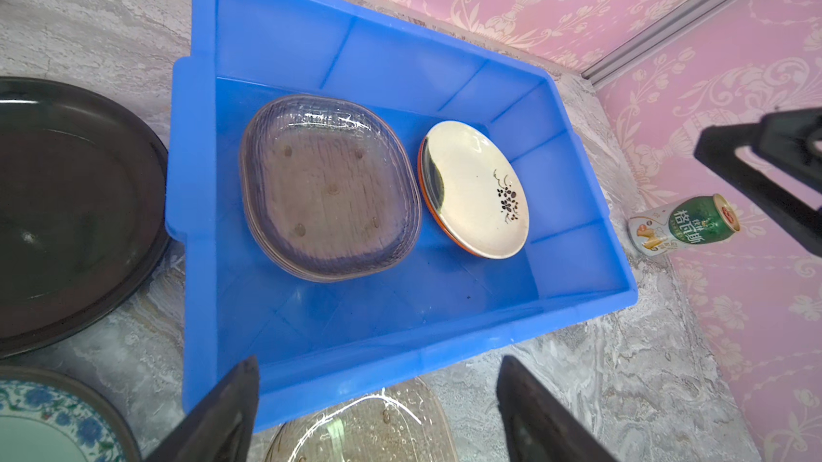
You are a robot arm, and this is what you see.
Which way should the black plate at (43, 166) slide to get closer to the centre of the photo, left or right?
right
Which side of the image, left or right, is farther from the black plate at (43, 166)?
right
